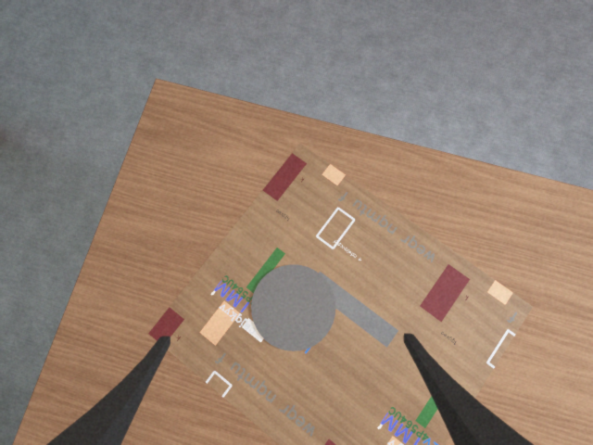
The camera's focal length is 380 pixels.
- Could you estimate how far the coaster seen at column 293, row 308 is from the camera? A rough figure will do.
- 45 centimetres
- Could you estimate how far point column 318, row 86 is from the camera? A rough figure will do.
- 153 centimetres
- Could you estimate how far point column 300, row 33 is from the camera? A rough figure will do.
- 158 centimetres
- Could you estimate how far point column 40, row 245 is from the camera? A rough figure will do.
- 143 centimetres
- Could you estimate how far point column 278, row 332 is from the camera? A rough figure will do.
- 44 centimetres
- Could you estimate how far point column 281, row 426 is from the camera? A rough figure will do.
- 43 centimetres
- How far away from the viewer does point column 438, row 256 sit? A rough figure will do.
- 46 centimetres
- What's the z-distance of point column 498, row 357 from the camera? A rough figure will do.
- 44 centimetres
